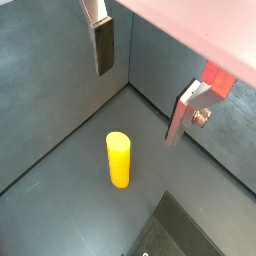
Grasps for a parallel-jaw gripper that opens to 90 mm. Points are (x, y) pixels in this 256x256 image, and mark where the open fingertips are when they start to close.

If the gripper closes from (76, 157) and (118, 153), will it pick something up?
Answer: No

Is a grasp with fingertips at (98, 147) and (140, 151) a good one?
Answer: Yes

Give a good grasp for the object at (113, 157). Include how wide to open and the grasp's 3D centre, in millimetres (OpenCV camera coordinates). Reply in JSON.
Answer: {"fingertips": [[103, 166], [133, 149]], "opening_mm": 50, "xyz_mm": [-9, 33, 240]}

